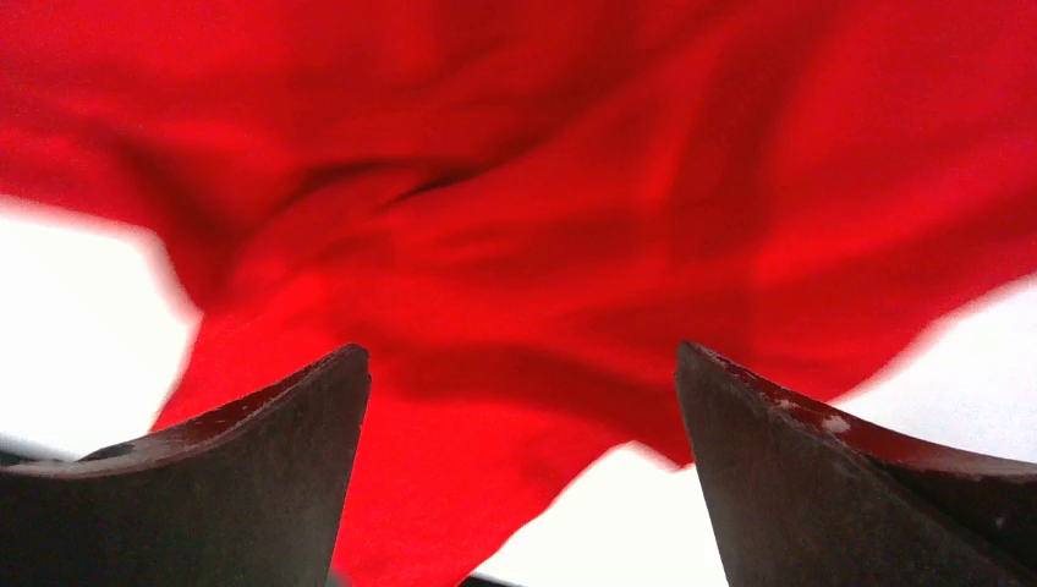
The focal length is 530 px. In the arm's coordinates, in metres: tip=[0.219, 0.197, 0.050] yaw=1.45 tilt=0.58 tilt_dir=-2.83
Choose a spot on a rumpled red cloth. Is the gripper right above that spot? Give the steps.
Rumpled red cloth: pixel (526, 281)
Spot straight below the gripper: (552, 304)
Gap right in the image ≈ -0.009 m
Gap up in the image ≈ 0.007 m
Image right, in the arm's axes = (cos(yaw), sin(yaw)) = (cos(1.45), sin(1.45)) = (0.121, 0.993)
Image up, in the arm's axes = (-sin(yaw), cos(yaw)) = (-0.993, 0.121)
Move = gap right · image right + gap up · image up = -0.009 · (0.121, 0.993) + 0.007 · (-0.993, 0.121) = (-0.008, -0.008) m
Target = tip + move = (0.219, 0.197) + (-0.008, -0.008) = (0.211, 0.189) m
Length of the move = √((-0.008)² + (-0.008)²) = 0.011 m
Lined up (within 0.02 m)? 0.011 < 0.02, so yes
